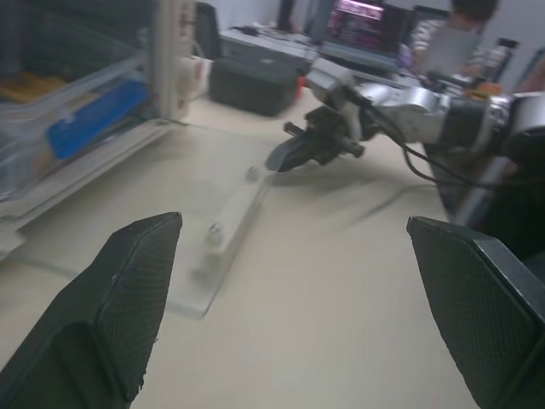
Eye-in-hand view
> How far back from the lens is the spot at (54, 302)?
0.061 m
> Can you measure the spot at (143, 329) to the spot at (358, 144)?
0.348 m
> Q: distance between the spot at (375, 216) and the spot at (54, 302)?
0.311 m
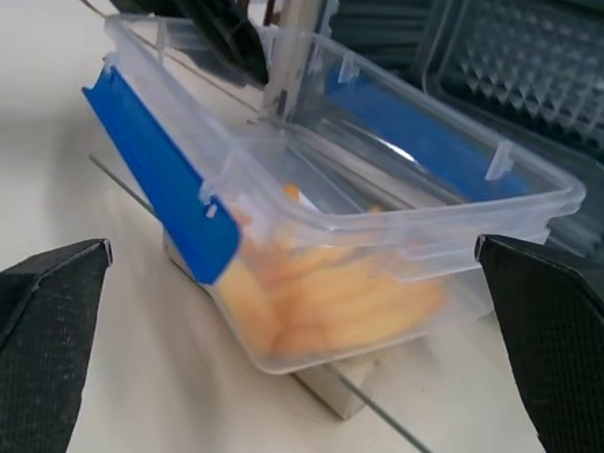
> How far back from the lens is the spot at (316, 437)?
0.201 m
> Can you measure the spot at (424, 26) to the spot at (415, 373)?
0.328 m
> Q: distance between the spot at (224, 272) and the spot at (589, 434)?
0.123 m
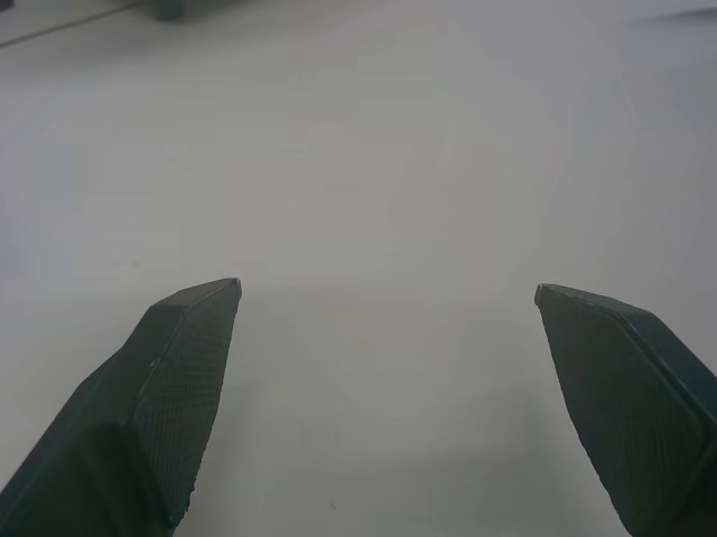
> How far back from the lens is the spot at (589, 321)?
0.079 m
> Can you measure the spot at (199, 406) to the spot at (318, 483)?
0.037 m
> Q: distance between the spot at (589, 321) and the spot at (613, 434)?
0.019 m
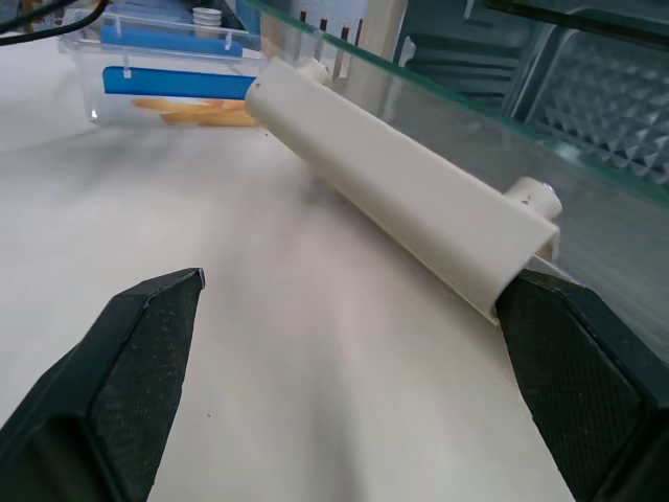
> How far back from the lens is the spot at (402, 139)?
0.123 m
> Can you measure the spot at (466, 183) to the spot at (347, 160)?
0.039 m
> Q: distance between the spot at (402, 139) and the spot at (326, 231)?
0.163 m
